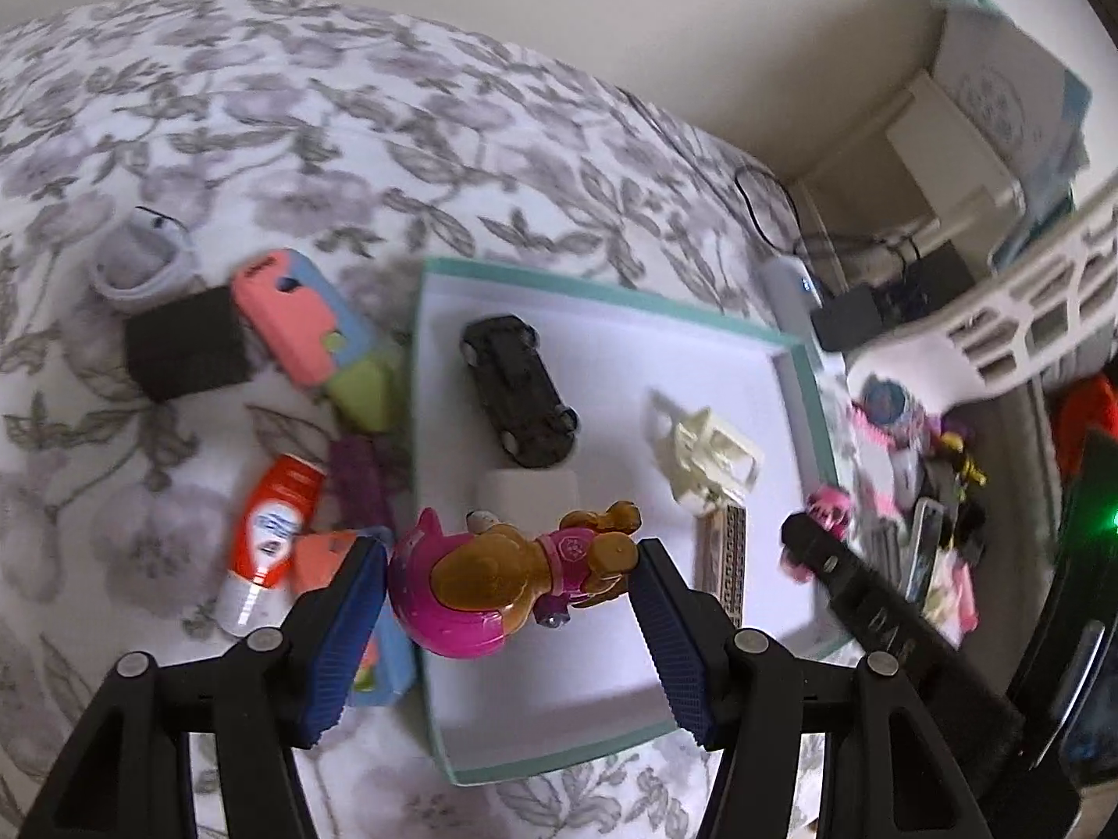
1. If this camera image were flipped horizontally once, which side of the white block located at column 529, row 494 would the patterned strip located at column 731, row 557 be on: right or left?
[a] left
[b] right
a
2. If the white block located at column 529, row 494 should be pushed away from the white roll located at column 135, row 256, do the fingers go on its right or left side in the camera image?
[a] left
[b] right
a
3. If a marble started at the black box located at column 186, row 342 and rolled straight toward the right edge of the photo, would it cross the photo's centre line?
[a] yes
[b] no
a
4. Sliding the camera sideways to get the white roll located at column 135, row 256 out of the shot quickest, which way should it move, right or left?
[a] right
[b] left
a
